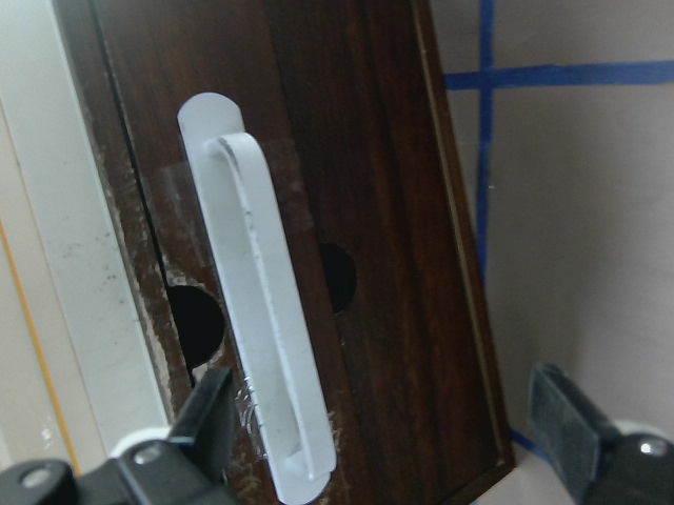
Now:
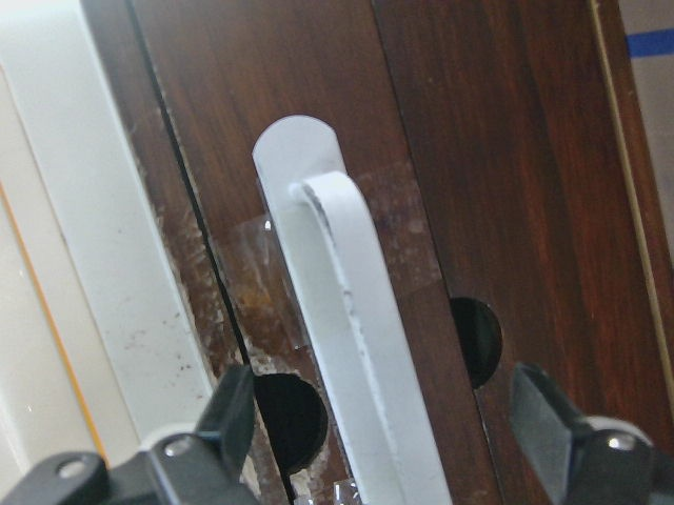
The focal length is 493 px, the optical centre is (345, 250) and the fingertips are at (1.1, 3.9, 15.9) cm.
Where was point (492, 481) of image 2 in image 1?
[347, 383]
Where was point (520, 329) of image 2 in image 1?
[370, 272]
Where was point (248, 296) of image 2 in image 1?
[167, 222]
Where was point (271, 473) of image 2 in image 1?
[178, 363]
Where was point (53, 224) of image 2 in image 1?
[10, 150]
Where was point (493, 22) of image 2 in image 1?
[354, 51]
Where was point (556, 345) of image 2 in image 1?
[395, 287]
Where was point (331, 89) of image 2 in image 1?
[237, 79]
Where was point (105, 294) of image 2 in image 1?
[49, 211]
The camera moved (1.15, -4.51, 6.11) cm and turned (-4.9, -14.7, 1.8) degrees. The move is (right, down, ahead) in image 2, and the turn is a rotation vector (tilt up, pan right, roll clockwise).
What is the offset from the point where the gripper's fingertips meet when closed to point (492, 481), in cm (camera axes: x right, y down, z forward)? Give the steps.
In image 1: (347, 383)
Lens distortion: small
With the camera's turn undone = (347, 383) rotated by (4.9, 14.7, -1.8) degrees = (479, 340)
Disparity in y = 340 - 481 = -141 px
Pixels from centre = 340 - 250 = 90 px
Depth = (focal length * move down - pixels from centre * move ahead) / disparity = (493 * (-4.51) - 90 * 6.11) / (-141) = (-2223.43 - 549.9) / (-141) = -2773.33 / (-141) = 19.7 cm
Right of the camera = (x - centre x) * depth / focal length = (492 - 345) * 19.7 / 493 = 5.9 cm
Down from the camera = (y - centre y) * depth / focal length = (481 - 250) * 19.7 / 493 = 9.2 cm
From the fingertips = (right, down, depth) - fingertips = (5.9, 9.2, 19.7) - (1.1, 3.9, 15.9) = (4.8, 5.3, 3.8) cm
Is that point where the fingertips would close? no
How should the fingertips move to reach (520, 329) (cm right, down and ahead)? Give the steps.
In image 1: (370, 272)
Lens distortion: small
With the camera's turn undone = (370, 272) rotated by (4.9, 14.7, -1.8) degrees = (502, 227)
Disparity in y = 227 - 329 = -102 px
Pixels from centre = 227 - 250 = -23 px
Depth = (focal length * move down - pixels from centre * move ahead) / disparity = (493 * (-4.51) - (-23) * 6.11) / (-102) = (-2223.43 - (-140.53)) / (-102) = -2082.9 / (-102) = 20.4 cm
Right of the camera = (x - centre x) * depth / focal length = (520 - 345) * 20.4 / 493 = 7.2 cm
Down from the camera = (y - centre y) * depth / focal length = (329 - 250) * 20.4 / 493 = 3.3 cm
From the fingertips = (right, down, depth) - fingertips = (7.2, 3.3, 20.4) - (1.1, 3.9, 15.9) = (6.1, -0.6, 4.5) cm
Is that point where the fingertips would close? no
